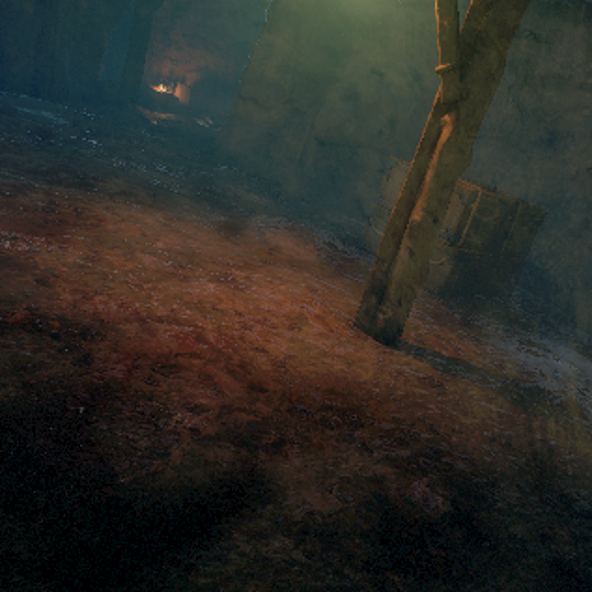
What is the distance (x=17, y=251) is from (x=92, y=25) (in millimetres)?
13975

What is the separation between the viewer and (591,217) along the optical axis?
11232 mm

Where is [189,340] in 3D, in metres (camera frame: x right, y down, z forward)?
(-0.89, 0.39, 5.16)

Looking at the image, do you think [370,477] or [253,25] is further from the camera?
[253,25]

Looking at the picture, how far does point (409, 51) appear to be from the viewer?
532 inches

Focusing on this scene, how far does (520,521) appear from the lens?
390 centimetres

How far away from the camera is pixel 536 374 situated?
7005 millimetres

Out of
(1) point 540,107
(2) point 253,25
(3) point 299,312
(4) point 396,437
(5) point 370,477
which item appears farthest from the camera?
(2) point 253,25

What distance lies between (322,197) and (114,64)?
14.1m

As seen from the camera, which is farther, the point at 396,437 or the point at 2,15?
the point at 2,15

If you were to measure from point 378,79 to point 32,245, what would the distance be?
1056 cm

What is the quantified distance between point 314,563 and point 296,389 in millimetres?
1987

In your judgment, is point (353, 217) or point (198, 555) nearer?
point (198, 555)

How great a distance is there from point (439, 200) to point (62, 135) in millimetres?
8486

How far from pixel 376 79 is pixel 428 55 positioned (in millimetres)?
1499

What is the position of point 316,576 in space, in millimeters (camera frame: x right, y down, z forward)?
(109, 1395, 2905)

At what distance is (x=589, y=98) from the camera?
11398 millimetres

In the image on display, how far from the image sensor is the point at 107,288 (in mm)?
5636

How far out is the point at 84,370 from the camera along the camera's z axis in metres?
4.35

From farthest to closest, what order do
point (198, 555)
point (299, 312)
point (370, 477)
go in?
point (299, 312) → point (370, 477) → point (198, 555)

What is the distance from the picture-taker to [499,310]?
30.8 ft

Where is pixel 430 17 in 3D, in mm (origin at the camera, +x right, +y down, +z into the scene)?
(2855, -5791, 12597)

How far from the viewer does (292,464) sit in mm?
3917
